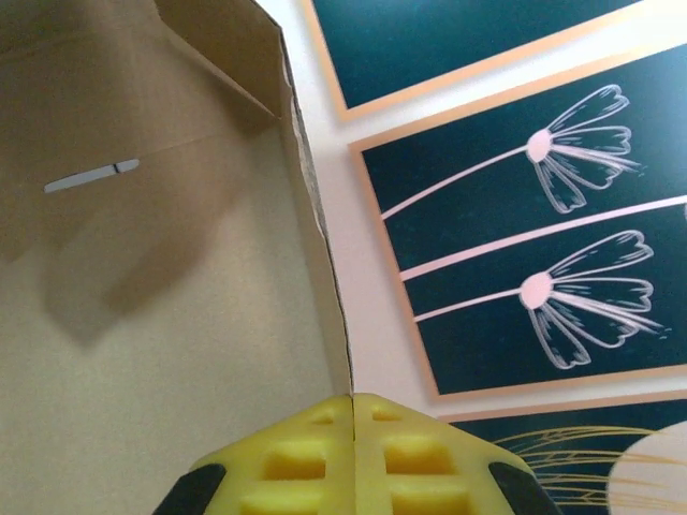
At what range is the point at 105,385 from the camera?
165 mm

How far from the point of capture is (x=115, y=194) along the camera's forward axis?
0.174 metres

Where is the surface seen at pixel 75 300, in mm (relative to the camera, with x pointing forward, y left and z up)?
(170, 108, -16)

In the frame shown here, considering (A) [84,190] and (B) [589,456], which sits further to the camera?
(B) [589,456]

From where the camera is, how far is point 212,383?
0.534 feet

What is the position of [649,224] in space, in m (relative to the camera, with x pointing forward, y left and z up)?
(0.396, -0.290, 0.035)

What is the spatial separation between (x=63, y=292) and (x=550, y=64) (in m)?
0.401

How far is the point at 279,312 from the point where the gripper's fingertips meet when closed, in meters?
0.080

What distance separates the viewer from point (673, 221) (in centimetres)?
39.0

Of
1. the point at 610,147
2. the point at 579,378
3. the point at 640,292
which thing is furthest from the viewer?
the point at 579,378

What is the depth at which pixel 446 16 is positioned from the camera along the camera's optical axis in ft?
1.230

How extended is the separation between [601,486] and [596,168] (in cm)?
39.1

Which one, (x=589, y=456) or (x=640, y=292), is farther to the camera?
(x=589, y=456)

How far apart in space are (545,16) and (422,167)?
0.163 meters

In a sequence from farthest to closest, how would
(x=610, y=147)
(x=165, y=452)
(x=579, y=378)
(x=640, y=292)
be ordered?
(x=579, y=378) > (x=640, y=292) > (x=610, y=147) > (x=165, y=452)

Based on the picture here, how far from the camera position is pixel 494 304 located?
462mm

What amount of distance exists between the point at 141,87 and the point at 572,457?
58.2cm

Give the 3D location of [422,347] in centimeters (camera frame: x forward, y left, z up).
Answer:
(50.2, -9.4, -10.1)

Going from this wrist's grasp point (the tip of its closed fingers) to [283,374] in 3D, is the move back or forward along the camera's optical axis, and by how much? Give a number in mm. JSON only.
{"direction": "forward", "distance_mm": 69}

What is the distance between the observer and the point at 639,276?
1.362 ft

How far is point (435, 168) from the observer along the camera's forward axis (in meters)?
0.424

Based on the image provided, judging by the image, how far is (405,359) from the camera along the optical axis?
1.686 ft

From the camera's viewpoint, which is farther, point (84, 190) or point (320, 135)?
point (320, 135)

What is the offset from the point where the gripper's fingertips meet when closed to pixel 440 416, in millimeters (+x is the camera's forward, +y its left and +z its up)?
(438, -121, -160)

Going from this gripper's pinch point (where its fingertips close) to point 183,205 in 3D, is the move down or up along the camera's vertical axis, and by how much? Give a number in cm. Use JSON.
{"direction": "up", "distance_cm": 5.7}

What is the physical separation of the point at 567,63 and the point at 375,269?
267 millimetres

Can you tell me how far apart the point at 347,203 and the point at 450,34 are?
0.186 m
